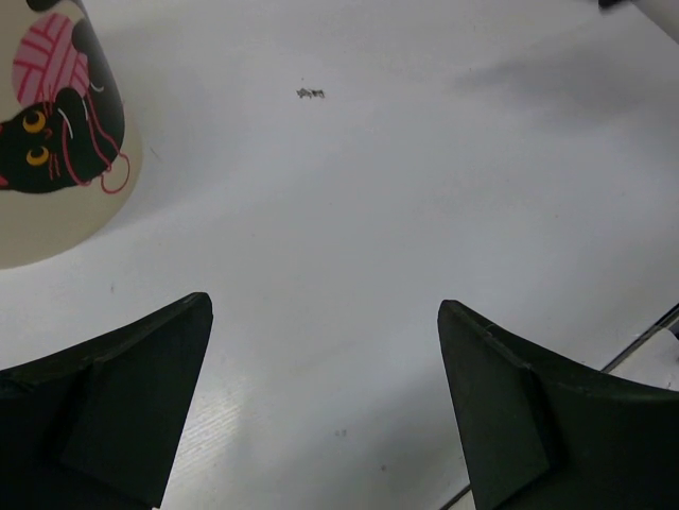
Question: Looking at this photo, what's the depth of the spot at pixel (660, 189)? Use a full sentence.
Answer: The spot at pixel (660, 189) is at a depth of 18.7 in.

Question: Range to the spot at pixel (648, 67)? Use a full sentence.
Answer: The camera sees the spot at pixel (648, 67) at a depth of 22.3 in.

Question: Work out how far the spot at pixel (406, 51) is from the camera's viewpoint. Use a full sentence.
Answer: The spot at pixel (406, 51) appears at a camera distance of 19.5 in.

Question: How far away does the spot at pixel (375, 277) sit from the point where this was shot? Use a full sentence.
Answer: Measured from the camera, the spot at pixel (375, 277) is 14.5 in away.

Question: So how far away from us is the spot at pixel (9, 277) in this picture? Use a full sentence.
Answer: The spot at pixel (9, 277) is at a depth of 12.4 in.

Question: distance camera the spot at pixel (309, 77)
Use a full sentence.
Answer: Measured from the camera, the spot at pixel (309, 77) is 17.8 in away.

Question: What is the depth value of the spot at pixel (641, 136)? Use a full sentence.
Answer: Measured from the camera, the spot at pixel (641, 136) is 19.9 in away.

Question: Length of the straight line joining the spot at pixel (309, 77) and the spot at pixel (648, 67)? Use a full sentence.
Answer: A straight line from the spot at pixel (309, 77) to the spot at pixel (648, 67) would be 18.7 in long.

